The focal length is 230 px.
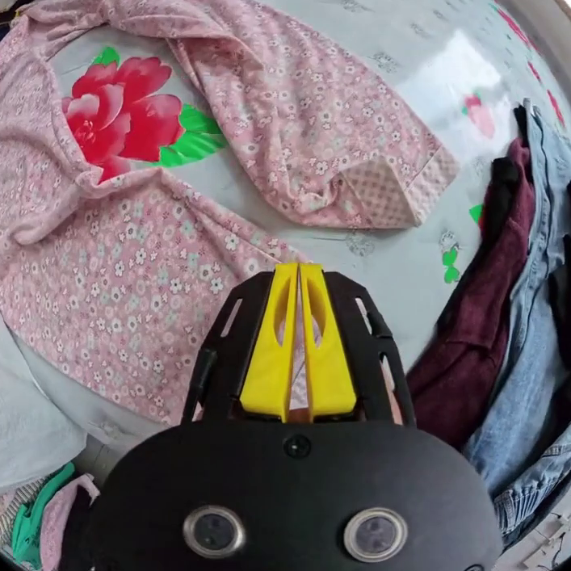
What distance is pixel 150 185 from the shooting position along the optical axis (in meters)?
0.167

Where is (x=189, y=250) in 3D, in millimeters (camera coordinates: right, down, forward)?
(-82, -29, 183)

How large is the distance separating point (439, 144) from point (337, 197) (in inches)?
6.32

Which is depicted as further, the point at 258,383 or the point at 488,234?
the point at 488,234

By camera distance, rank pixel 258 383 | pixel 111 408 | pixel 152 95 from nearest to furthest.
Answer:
1. pixel 258 383
2. pixel 152 95
3. pixel 111 408

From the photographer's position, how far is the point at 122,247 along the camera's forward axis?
0.566 ft

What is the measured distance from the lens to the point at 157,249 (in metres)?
0.178

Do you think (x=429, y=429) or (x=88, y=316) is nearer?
(x=88, y=316)

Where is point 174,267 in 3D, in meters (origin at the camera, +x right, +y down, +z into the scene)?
(-0.097, -0.014, 0.183)

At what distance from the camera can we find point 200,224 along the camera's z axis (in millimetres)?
180

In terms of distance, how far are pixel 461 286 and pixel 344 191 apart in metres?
0.189

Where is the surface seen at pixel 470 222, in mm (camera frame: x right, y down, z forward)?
(235, -76, 224)

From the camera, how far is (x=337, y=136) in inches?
7.25

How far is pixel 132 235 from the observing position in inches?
6.79

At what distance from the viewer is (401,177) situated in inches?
7.86

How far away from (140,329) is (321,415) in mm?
195

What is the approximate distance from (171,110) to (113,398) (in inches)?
11.97

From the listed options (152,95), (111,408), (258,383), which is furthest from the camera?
(111,408)

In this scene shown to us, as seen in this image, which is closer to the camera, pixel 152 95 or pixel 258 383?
pixel 258 383

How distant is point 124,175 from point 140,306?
0.117 metres

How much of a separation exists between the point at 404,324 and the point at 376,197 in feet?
0.454

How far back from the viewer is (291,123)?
176mm

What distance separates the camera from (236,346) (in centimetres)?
7.6
